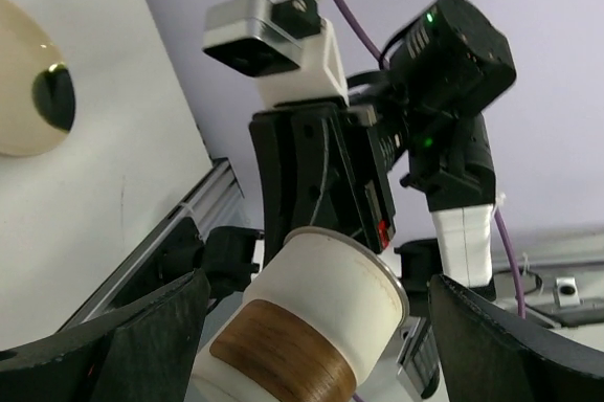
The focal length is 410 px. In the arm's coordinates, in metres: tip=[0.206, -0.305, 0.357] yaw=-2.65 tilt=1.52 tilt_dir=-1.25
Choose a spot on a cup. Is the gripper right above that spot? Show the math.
Cup: pixel (304, 344)
Where the gripper would land: left of the picture
Error right in the picture ≈ 0.020 m
Error up in the picture ≈ -0.018 m
Picture right, in the arm's axes = (cos(yaw), sin(yaw)) = (cos(-2.65), sin(-2.65)) = (-0.882, -0.472)
Picture up, in the arm's axes = (-sin(yaw), cos(yaw)) = (0.472, -0.882)
Move = error right × picture right + error up × picture up = 0.020 × (-0.882, -0.472) + (-0.018) × (0.472, -0.882) = (-0.026, 0.006) m
Goal = tip + move = (0.206, -0.305) + (-0.026, 0.006) = (0.180, -0.299) m
Distance to move = √((-0.026)² + 0.006²) = 0.027 m
Lined up (within 0.02 m)? 0.027 ≥ 0.02, so no
